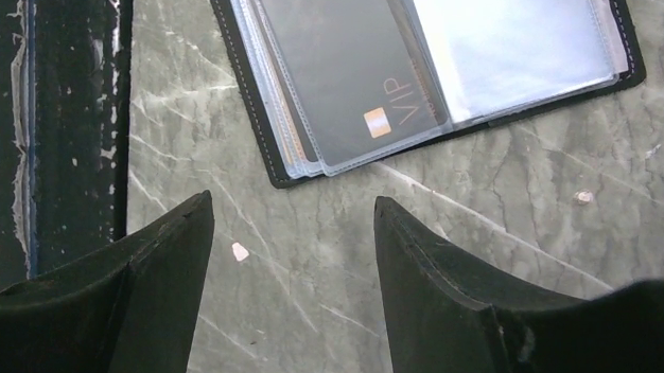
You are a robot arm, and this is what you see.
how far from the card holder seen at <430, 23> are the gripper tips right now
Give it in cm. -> 10
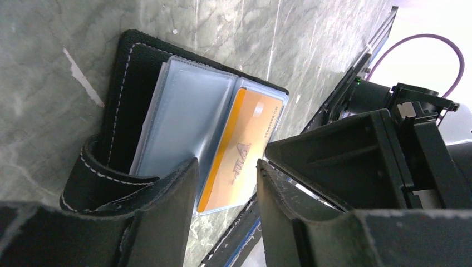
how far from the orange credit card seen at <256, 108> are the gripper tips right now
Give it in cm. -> 4
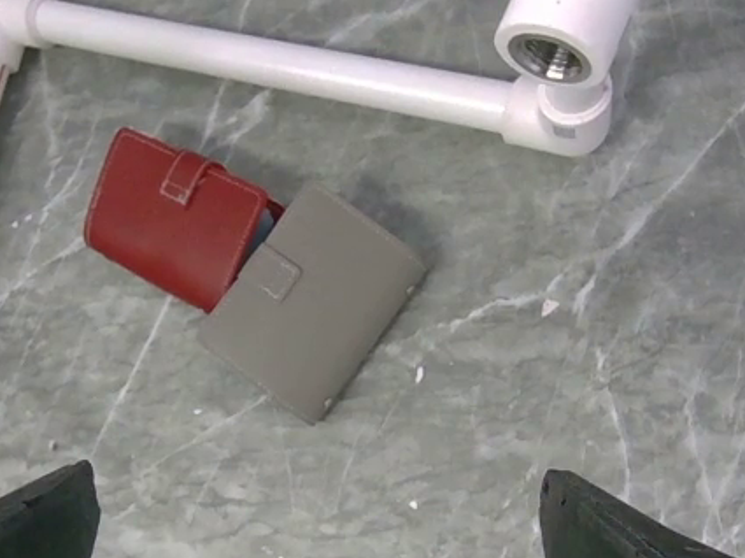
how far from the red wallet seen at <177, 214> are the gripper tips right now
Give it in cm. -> 30
